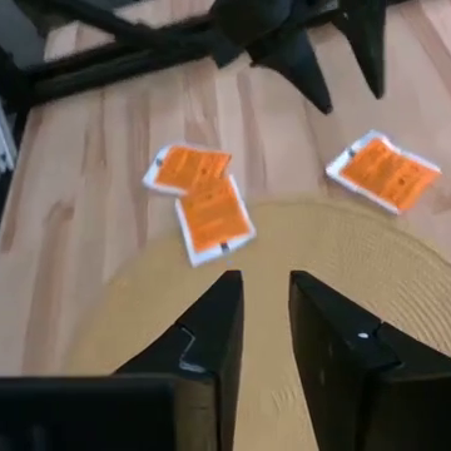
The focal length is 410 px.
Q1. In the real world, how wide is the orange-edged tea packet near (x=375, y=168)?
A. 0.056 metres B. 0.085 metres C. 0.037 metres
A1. B

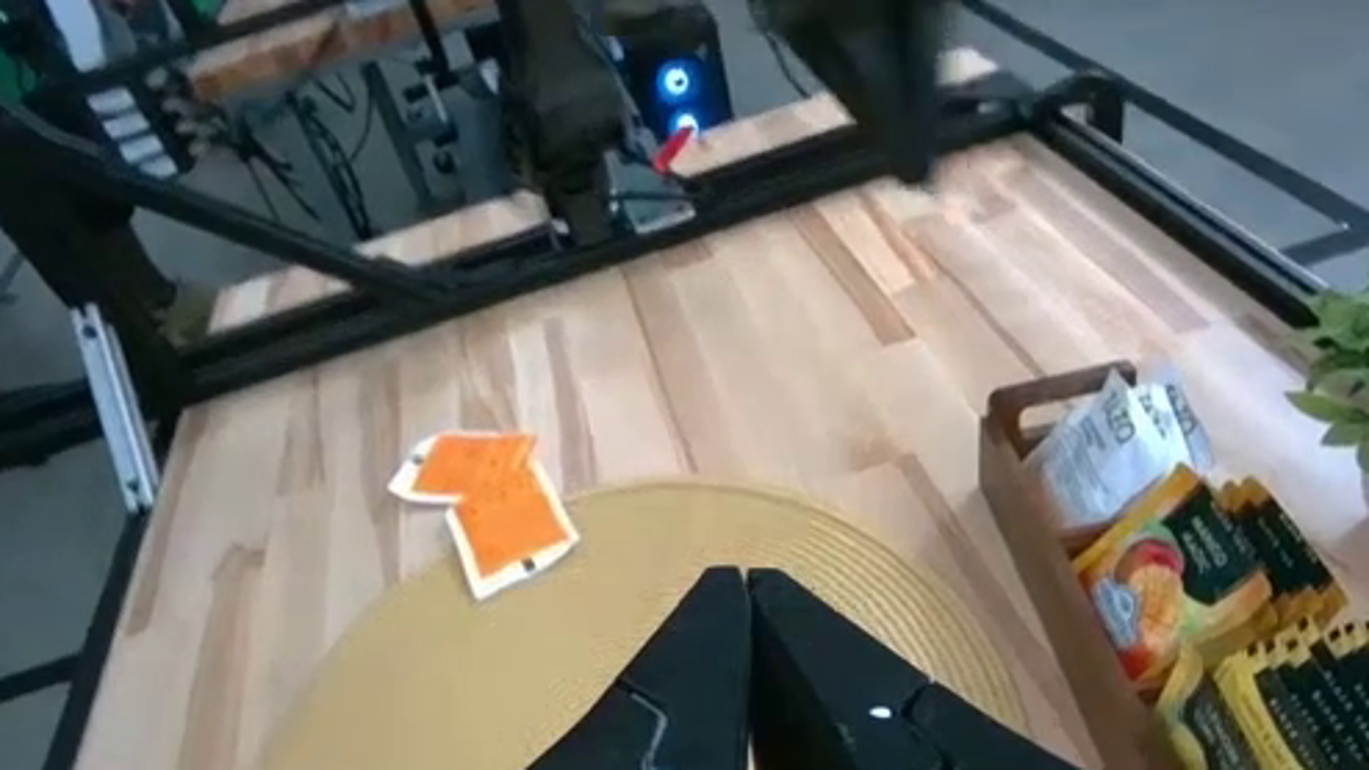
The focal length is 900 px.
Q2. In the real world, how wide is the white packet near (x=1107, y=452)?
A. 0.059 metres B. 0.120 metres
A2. A

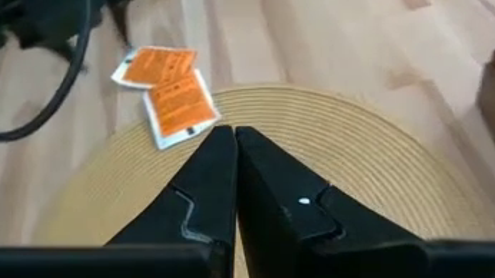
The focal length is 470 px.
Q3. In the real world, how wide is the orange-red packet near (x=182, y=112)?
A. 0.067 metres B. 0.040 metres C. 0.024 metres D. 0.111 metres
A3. A

